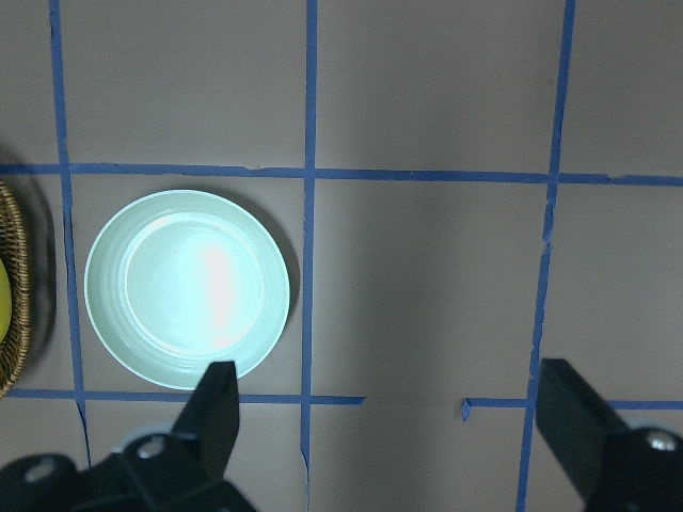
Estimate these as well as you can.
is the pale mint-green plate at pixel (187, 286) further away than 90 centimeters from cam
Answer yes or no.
No
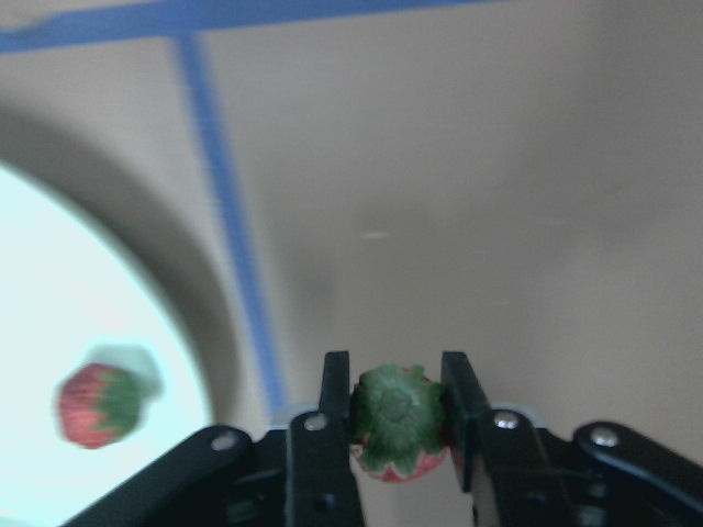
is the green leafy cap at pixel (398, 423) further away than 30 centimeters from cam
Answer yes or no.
No
